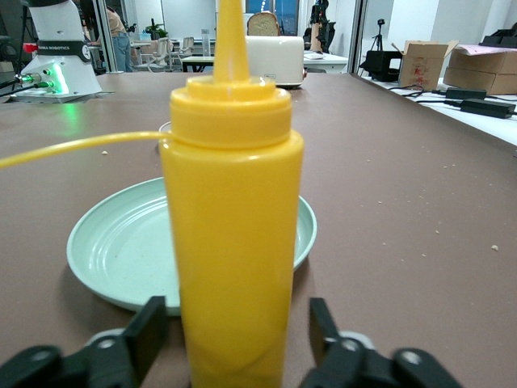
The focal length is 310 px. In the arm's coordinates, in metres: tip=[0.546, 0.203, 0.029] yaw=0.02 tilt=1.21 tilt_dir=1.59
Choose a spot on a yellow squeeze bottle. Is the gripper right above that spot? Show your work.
Yellow squeeze bottle: at (233, 242)
Spot straight below the gripper: (242, 356)
Error right in the image ≈ 0.002 m
Error up in the image ≈ -0.044 m (measured parallel to the ground, though from here the point appears above the landing spot)
Image right, in the arm's axes = (cos(yaw), sin(yaw)) = (cos(0.02), sin(0.02)) = (1.000, 0.020)
Image up, in the arm's axes = (-sin(yaw), cos(yaw)) = (-0.020, 1.000)
Move = error right × image right + error up × image up = 0.002 × (1.000, 0.020) + (-0.044) × (-0.020, 1.000) = (0.003, -0.044) m
New position = tip + move = (0.546, 0.203) + (0.003, -0.044) = (0.549, 0.159) m
Distance to move = √(0.003² + (-0.044)²) = 0.044 m
Lined up (within 0.02 m)? 0.044 ≥ 0.02, so no
